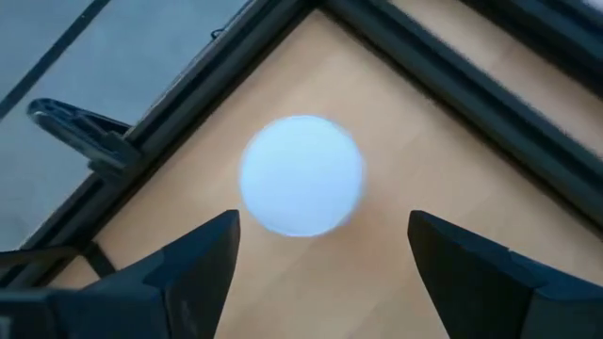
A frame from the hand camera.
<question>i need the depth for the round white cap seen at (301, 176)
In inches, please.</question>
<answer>4.3 in</answer>
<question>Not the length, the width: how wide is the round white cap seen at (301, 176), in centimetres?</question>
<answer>4.6 cm</answer>
